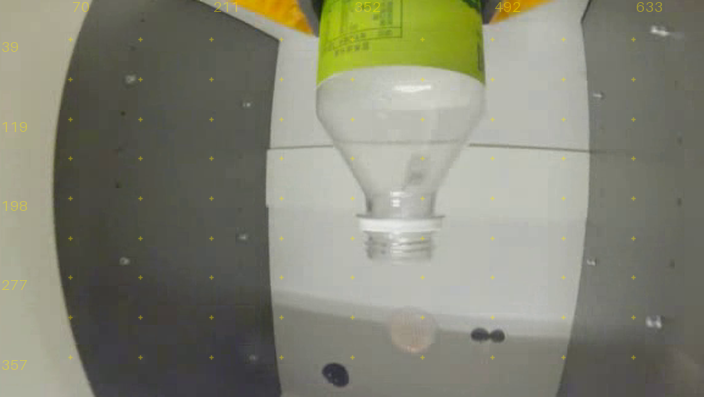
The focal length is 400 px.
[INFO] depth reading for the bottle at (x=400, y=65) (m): 0.114
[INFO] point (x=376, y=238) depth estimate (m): 0.143
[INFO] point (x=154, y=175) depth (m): 0.312
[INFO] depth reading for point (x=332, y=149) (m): 0.440
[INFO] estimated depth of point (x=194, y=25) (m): 0.329
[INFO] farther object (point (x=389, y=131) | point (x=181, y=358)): point (x=181, y=358)
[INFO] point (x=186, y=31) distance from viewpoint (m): 0.321
